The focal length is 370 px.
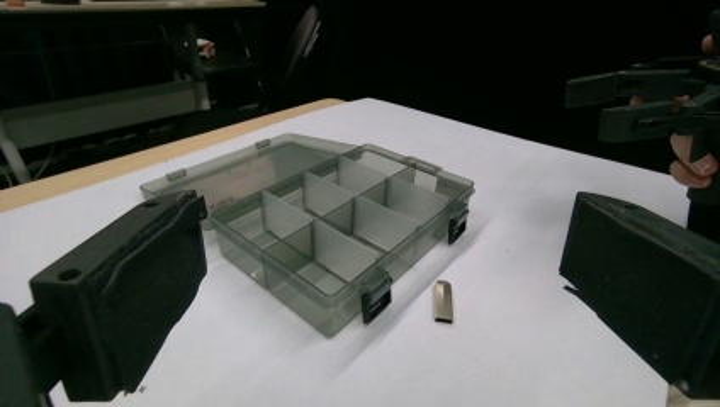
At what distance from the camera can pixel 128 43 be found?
155.8 centimetres

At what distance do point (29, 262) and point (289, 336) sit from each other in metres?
0.219

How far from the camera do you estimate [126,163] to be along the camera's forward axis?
0.455 m

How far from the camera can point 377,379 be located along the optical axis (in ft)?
0.707

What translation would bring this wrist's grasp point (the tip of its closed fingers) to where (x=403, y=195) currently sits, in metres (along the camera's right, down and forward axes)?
(0.030, -0.009, 0.229)

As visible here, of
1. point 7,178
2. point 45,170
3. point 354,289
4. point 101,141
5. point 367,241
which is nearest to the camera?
point 354,289

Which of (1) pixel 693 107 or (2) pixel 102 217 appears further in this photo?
(2) pixel 102 217

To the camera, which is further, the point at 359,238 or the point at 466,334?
the point at 359,238

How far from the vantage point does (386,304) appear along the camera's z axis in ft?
0.842

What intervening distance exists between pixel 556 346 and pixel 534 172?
0.894 ft

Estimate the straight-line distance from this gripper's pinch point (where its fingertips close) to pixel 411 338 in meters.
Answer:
0.157

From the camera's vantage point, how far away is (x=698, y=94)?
0.268m

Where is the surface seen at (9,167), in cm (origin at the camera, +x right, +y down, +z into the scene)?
(-117.6, -12.4, 122.7)

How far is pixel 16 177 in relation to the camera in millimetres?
1242

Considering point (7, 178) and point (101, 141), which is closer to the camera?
point (7, 178)

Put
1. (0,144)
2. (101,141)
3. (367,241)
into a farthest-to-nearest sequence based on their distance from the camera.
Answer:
(101,141)
(0,144)
(367,241)

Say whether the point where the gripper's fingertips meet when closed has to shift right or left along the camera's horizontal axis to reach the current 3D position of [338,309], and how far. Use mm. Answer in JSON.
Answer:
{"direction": "left", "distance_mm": 23}

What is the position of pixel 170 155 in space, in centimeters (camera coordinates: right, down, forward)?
(-24.7, -6.4, 47.8)

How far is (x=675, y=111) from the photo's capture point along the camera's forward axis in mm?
246

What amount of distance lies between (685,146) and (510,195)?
0.159 meters

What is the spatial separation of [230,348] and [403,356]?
10.8 cm

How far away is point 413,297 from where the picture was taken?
0.272 meters

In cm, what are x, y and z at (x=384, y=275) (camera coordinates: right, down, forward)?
(1.6, 4.7, 24.4)

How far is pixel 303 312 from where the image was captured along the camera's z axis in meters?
0.245

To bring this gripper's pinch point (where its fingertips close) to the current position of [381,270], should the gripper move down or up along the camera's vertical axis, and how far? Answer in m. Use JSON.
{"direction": "down", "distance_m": 0.043}

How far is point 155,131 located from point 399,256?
174.1 cm

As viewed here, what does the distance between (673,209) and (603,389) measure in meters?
0.290
